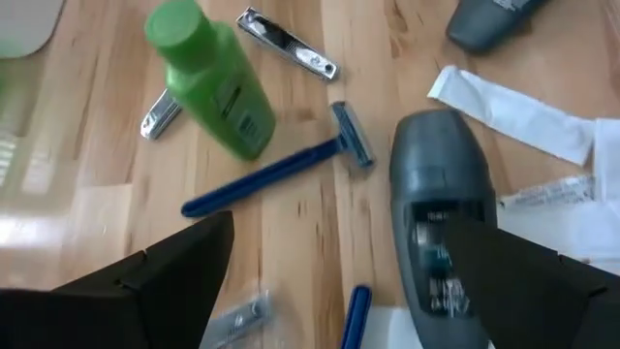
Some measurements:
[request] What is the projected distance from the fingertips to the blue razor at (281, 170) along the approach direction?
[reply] 3.1 inches
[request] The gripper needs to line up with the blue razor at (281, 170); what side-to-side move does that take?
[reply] left 1.1 inches
